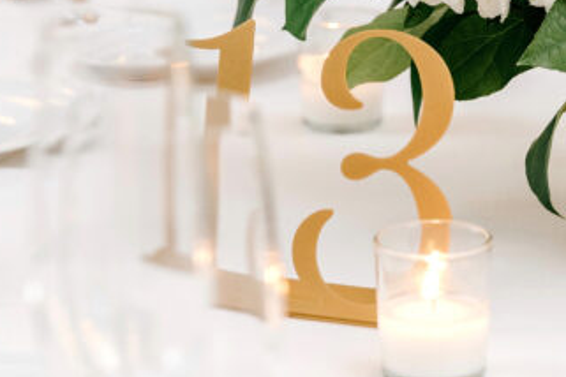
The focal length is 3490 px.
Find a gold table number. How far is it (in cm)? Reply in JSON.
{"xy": [355, 168], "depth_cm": 159.3}
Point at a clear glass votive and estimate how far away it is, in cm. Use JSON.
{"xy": [434, 303], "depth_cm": 148.3}
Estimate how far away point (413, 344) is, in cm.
147.8
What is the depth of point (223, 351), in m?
1.22
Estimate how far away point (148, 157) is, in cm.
121.8
